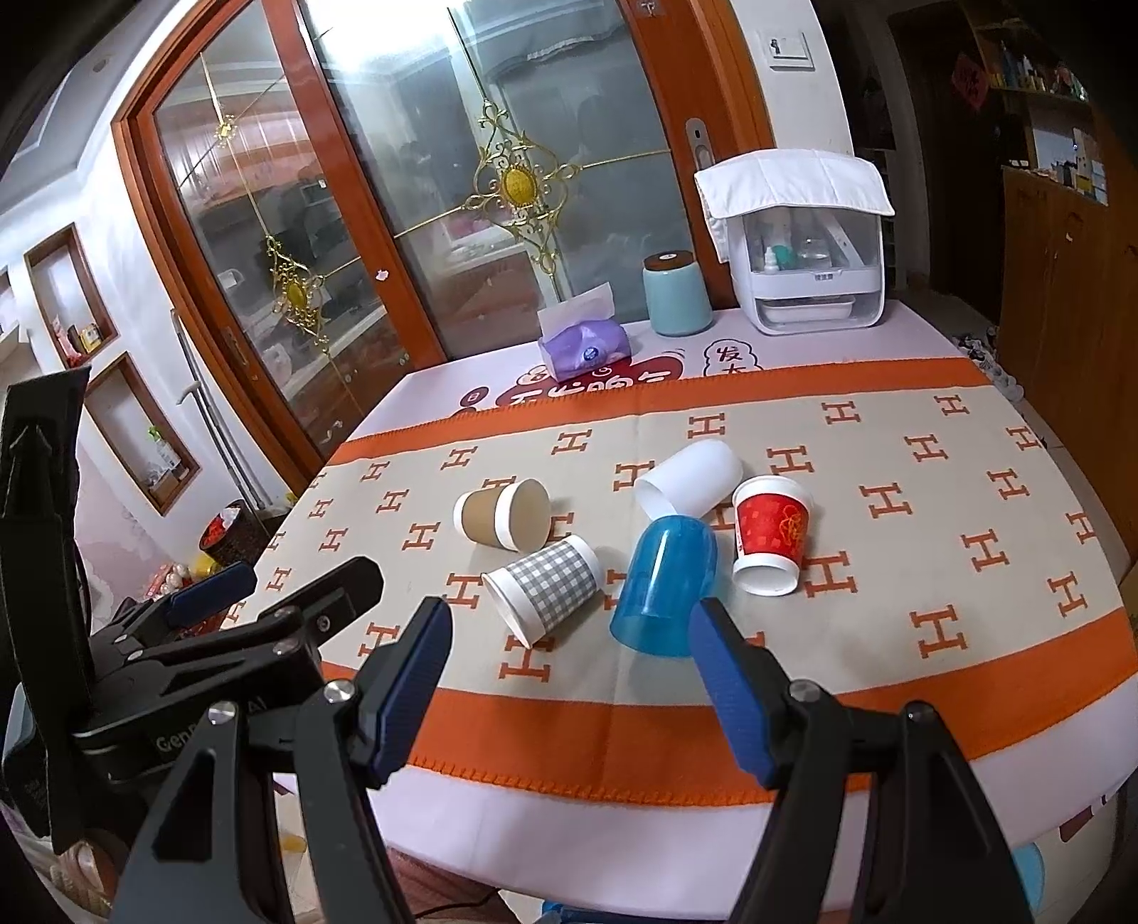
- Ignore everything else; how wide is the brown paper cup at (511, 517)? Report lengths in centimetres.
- Approx. 6.3 cm
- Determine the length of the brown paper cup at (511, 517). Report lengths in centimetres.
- Approx. 10.0 cm
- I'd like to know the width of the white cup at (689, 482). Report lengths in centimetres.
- Approx. 6.2 cm
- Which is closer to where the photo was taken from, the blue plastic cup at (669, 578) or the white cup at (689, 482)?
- The blue plastic cup
